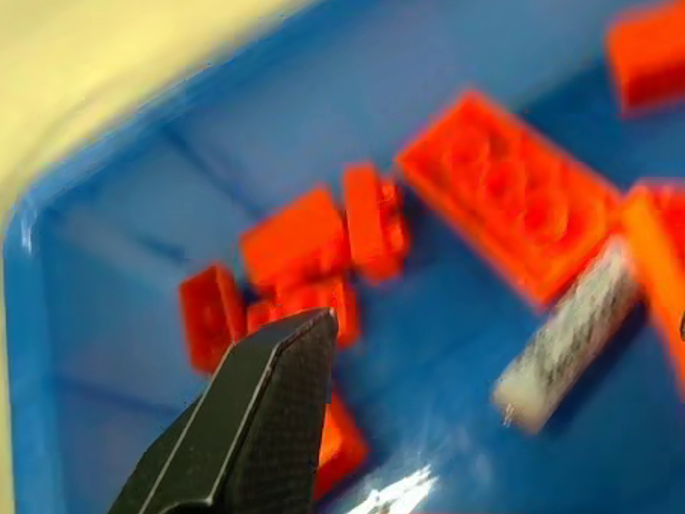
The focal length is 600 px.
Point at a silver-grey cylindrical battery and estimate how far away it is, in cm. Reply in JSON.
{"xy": [601, 298], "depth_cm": 14.2}
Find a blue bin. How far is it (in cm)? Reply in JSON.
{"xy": [637, 510], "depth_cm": 13.1}
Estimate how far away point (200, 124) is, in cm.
15.9
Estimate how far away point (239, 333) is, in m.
0.175
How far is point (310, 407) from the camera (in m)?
0.084
